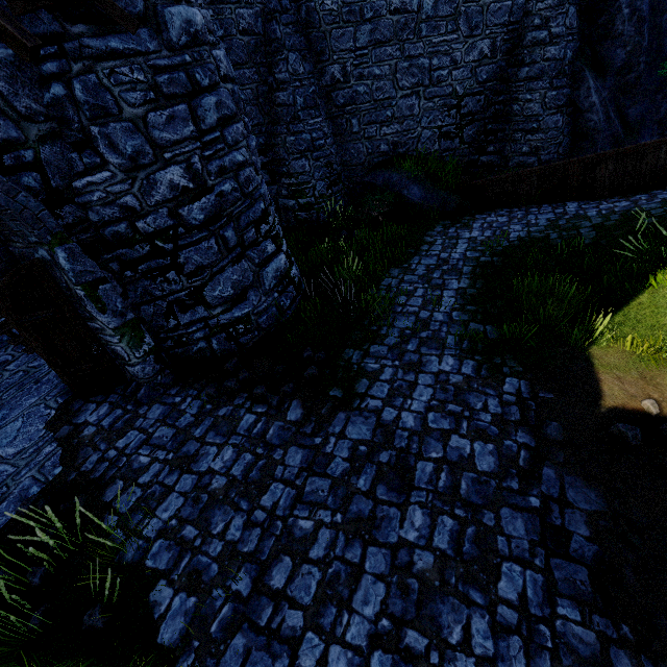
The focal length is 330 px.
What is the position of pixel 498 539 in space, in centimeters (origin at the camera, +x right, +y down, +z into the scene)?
(176, 219, 354)

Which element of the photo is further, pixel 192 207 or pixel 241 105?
pixel 241 105

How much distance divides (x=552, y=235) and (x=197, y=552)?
32.4 ft

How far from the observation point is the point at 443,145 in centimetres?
1250

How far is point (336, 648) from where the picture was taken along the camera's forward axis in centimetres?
307

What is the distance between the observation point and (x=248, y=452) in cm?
491

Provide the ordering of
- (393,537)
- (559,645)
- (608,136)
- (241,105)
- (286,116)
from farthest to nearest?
(608,136) → (286,116) → (241,105) → (393,537) → (559,645)

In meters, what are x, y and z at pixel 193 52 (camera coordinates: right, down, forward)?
(-2.12, -4.25, 5.05)

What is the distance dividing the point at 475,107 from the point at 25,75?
12.8m

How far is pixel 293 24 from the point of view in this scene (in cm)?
967

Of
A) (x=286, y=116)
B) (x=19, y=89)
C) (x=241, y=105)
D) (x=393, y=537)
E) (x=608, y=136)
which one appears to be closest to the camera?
(x=393, y=537)

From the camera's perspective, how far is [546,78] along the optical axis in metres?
10.7

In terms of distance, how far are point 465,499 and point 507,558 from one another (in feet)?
2.13

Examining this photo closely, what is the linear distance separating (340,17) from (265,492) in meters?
12.9

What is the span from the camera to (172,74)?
4.81 meters

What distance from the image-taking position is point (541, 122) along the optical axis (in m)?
11.2

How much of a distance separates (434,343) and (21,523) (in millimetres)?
6770

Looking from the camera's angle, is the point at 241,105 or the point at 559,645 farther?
the point at 241,105

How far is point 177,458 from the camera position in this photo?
5.01 meters

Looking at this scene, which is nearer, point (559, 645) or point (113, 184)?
point (559, 645)

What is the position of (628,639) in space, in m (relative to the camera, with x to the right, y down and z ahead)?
(2.60, 2.69, 2.94)

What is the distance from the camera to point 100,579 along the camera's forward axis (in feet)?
12.7

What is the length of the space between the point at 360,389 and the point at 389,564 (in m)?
2.49
